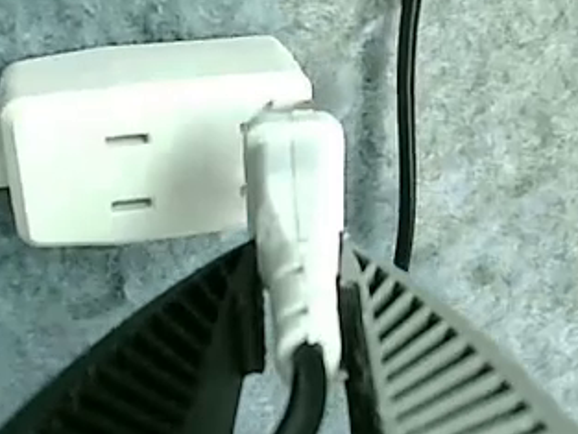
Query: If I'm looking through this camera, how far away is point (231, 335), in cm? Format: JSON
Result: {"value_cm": 11.7}
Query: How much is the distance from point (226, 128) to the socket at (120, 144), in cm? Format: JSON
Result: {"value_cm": 1.7}
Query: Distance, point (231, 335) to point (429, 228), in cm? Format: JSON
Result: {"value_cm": 8.0}
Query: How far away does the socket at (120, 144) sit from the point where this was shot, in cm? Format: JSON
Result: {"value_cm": 13.2}
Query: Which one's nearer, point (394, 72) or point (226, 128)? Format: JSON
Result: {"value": "point (226, 128)"}
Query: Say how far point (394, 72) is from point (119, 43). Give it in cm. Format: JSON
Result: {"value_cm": 5.4}
